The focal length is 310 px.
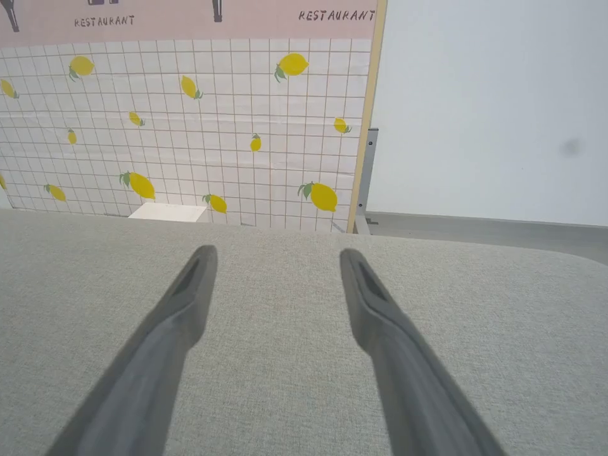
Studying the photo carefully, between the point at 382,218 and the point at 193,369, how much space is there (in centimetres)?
100.2

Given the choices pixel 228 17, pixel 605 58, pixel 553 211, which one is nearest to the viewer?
pixel 228 17

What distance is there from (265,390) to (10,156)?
125.7 cm

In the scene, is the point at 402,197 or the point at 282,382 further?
the point at 402,197

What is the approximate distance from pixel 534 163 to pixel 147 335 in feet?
4.08

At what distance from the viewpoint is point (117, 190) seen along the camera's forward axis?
98.4 cm

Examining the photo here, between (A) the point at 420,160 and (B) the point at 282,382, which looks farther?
(A) the point at 420,160

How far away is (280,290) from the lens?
328 millimetres

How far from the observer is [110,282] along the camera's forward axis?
0.32 meters

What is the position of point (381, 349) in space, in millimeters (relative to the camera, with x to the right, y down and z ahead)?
(18, 29, 77)

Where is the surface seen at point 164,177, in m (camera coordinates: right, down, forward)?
(-0.436, -0.161, 0.945)

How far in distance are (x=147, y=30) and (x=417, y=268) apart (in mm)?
847

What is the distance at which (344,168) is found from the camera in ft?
2.94

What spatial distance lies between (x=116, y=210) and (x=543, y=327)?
1112mm

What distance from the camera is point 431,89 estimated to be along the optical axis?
3.120 feet

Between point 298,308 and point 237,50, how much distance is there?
2.345 feet

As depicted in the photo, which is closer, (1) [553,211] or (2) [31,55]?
(2) [31,55]

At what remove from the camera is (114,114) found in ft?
2.80

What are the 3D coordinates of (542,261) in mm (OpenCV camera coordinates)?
(305, 43, 431)

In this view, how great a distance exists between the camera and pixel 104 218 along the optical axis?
462 millimetres

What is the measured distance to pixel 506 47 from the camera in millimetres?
890

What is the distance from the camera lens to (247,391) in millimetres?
229

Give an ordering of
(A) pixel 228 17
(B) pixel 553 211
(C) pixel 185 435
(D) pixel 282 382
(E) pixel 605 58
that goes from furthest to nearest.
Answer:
(B) pixel 553 211 > (E) pixel 605 58 > (A) pixel 228 17 > (D) pixel 282 382 > (C) pixel 185 435
